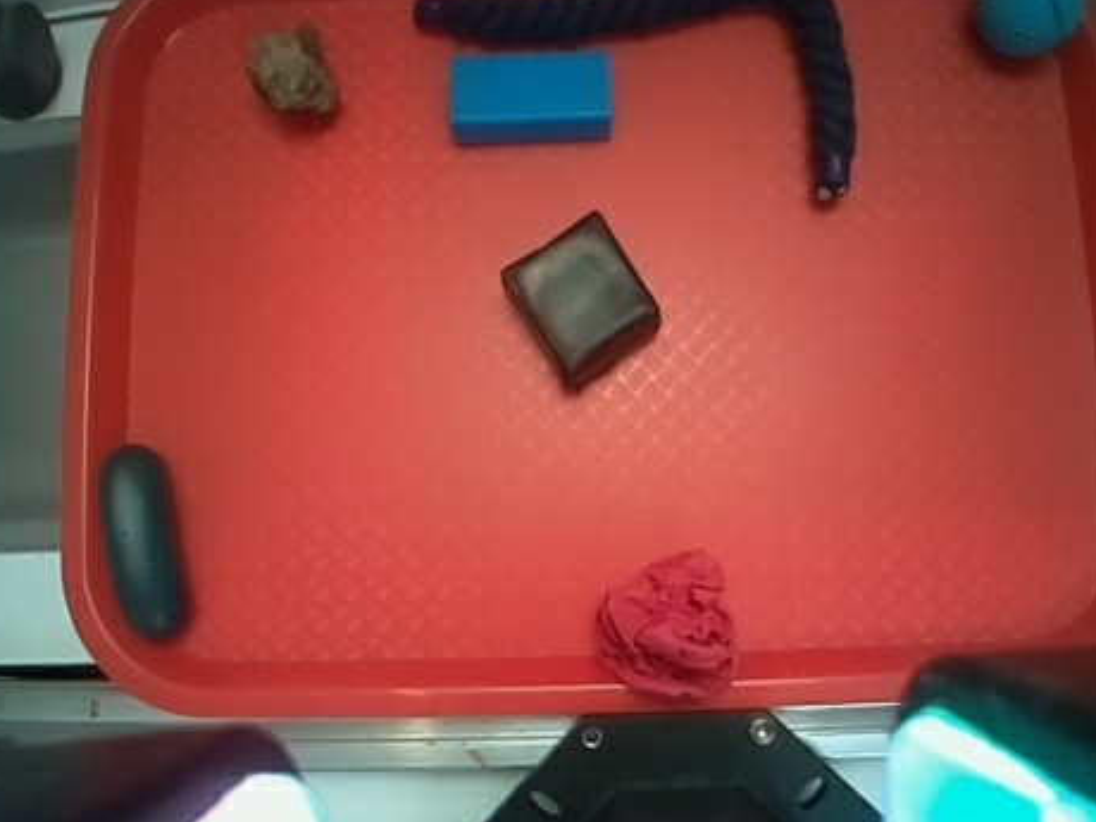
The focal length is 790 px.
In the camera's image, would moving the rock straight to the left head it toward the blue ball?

no

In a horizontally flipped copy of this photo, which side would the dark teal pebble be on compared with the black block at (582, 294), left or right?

right

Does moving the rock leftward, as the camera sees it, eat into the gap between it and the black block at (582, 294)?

no

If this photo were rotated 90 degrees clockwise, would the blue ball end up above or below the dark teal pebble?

below

